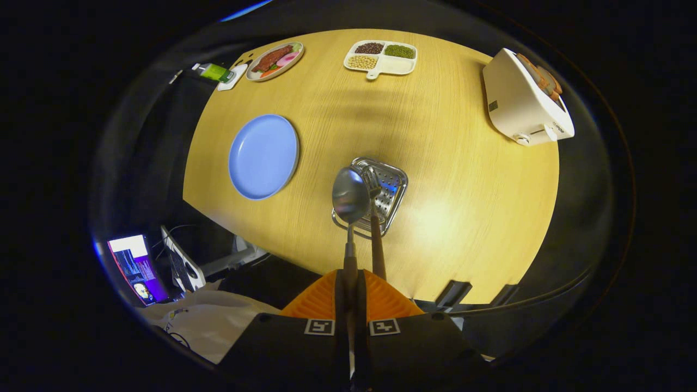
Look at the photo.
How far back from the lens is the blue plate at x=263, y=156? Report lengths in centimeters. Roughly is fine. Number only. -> 35
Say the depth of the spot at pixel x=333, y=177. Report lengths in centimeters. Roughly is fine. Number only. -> 32
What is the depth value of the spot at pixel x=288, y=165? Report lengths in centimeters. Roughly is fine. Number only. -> 33
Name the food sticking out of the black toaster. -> Bread, but the toaster is white.
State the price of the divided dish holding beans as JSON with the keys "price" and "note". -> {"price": null, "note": "The price can't be told from the photo."}
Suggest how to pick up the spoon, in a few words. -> Grip it by its handle.
